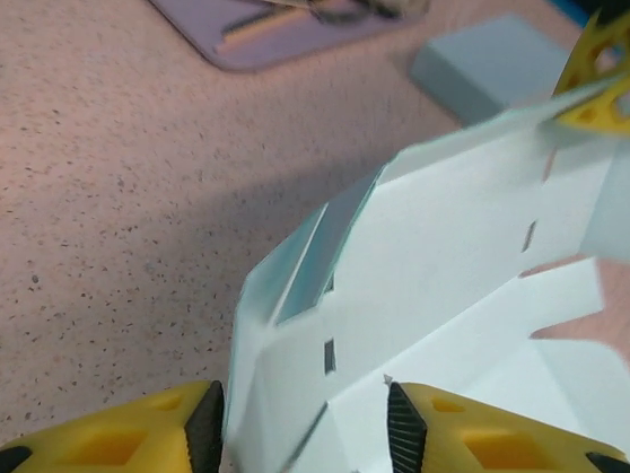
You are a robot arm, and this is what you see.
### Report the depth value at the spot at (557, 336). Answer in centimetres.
31.6

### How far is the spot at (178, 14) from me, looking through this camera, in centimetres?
41.8

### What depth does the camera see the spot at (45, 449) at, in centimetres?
6.0

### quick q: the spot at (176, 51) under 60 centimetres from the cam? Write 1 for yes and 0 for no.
1

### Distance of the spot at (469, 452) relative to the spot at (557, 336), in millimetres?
297

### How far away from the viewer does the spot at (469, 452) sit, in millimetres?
63

